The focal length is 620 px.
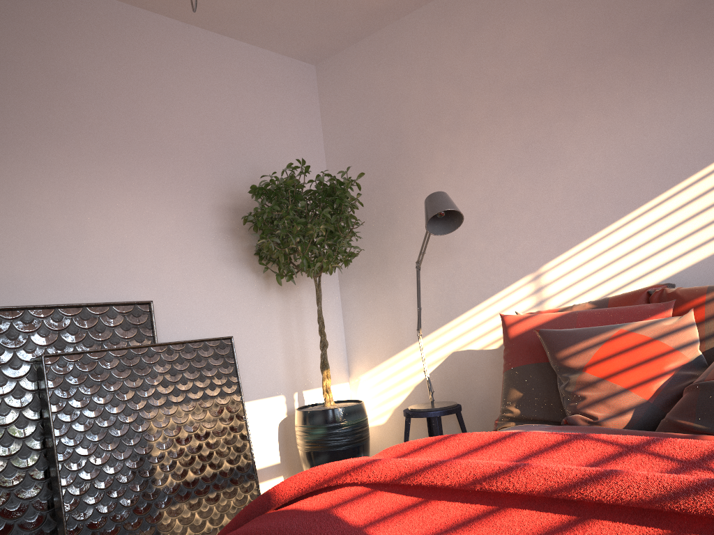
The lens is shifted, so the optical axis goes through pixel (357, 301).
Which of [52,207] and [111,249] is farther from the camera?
[111,249]

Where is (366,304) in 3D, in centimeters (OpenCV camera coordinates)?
(6, 2, 422)

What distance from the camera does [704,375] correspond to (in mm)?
2001

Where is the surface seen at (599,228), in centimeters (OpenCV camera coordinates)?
(122, -37, 312)

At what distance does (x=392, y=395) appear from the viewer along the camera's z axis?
4091 mm

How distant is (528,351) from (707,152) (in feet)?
4.00

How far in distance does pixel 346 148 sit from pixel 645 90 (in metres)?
1.98

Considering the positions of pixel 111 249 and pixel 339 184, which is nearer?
pixel 111 249

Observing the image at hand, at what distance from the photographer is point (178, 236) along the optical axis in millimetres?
3496

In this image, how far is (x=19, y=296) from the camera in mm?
2856

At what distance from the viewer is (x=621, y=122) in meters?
3.03

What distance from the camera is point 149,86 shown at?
347 centimetres

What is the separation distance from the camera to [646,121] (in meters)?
2.95

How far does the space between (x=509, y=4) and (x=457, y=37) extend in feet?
1.16

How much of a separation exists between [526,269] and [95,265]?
2278mm

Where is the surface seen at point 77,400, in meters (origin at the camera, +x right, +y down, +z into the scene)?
(-1.27, 0.45, 2.81)

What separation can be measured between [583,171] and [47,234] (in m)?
2.69

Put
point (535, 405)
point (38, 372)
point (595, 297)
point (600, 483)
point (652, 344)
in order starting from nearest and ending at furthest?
point (600, 483)
point (652, 344)
point (535, 405)
point (38, 372)
point (595, 297)

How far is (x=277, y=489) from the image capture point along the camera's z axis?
175cm

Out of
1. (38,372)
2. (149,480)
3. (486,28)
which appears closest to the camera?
(38,372)

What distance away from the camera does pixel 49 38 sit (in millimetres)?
3091

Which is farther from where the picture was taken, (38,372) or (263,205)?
(263,205)

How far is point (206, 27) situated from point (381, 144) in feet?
4.24
